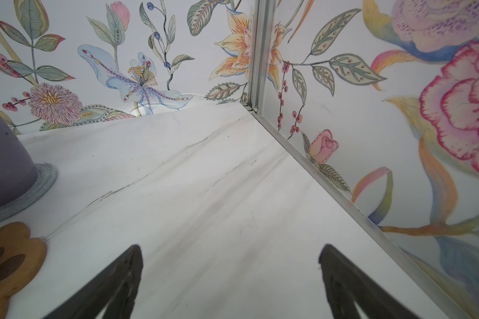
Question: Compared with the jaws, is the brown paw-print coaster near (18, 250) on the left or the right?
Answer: Left

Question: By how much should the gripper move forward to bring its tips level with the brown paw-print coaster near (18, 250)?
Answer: Approx. 2.4 inches

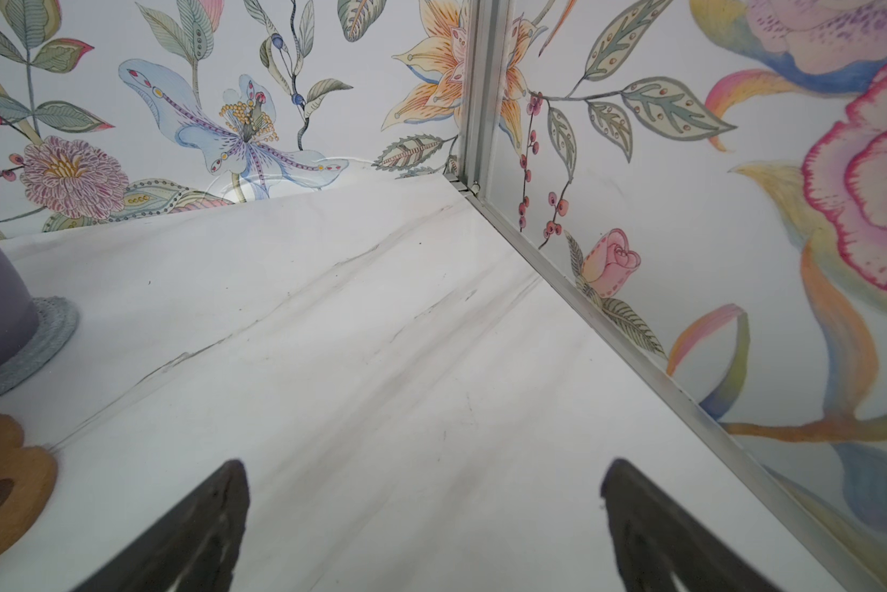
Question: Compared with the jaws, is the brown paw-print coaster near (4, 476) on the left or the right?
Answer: Left

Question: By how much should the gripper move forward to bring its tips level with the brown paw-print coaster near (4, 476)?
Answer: Approx. 2.3 inches

